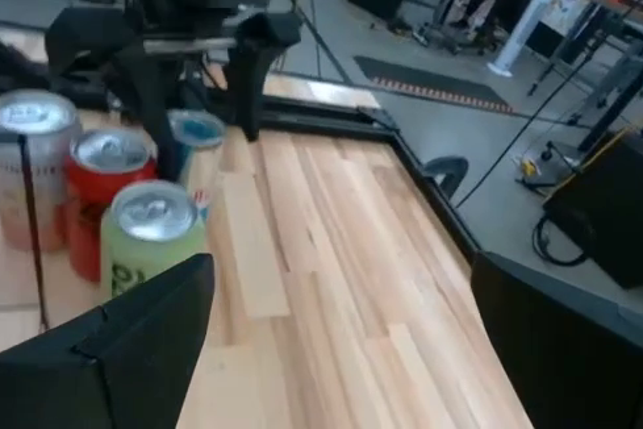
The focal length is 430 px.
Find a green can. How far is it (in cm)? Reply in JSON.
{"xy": [151, 225], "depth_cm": 26.5}
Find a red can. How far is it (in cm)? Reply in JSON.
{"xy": [111, 163], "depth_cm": 29.8}
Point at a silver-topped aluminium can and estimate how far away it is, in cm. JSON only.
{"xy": [36, 113], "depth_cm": 31.4}
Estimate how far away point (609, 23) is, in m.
3.99
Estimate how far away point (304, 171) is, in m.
0.57
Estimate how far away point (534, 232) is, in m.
2.21
